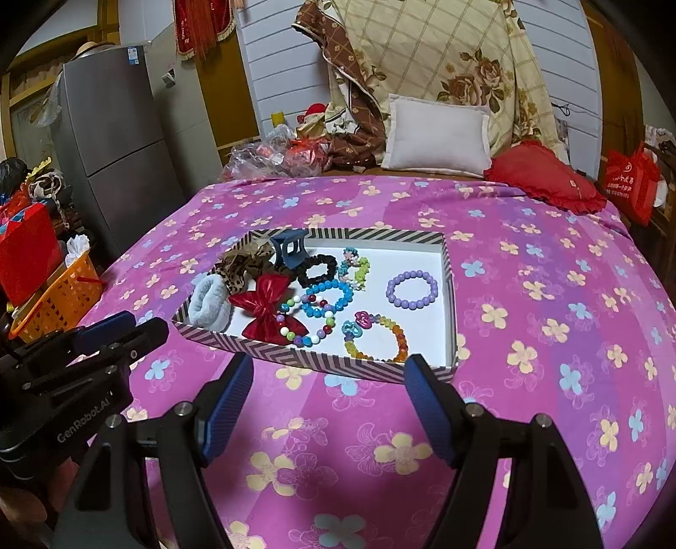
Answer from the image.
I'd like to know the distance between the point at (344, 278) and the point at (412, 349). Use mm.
138 millimetres

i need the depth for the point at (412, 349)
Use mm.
249 millimetres

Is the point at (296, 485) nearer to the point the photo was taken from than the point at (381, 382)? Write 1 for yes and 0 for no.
1

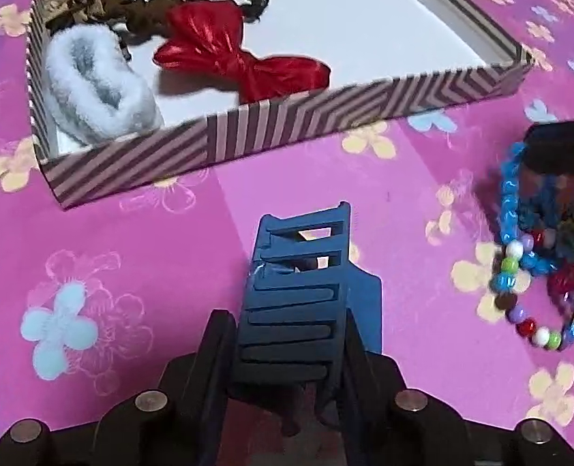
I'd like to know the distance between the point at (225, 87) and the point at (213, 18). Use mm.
47 millimetres

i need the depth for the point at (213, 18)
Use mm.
233 millimetres

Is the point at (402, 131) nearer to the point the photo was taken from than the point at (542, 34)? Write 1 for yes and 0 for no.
1

